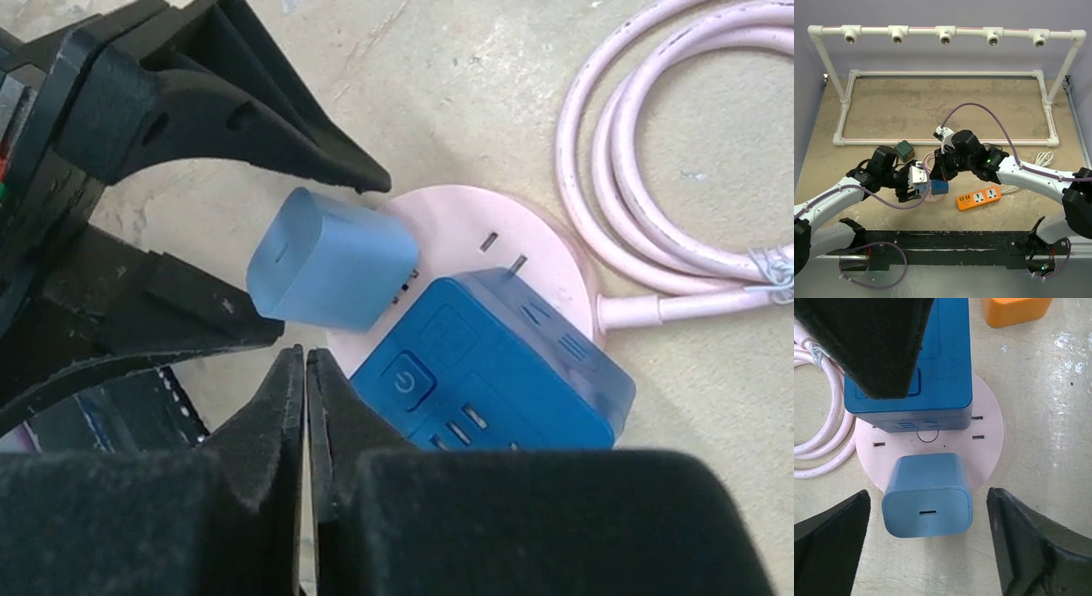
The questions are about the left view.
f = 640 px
The distance from the dark blue cube adapter at 503,366 to the light blue plug at 336,259 is 0.063m.
Depth-wise, of the light blue plug at 336,259 and the dark blue cube adapter at 503,366, the nearer is the dark blue cube adapter.
The true width of the light blue plug at 336,259 is 0.051m.
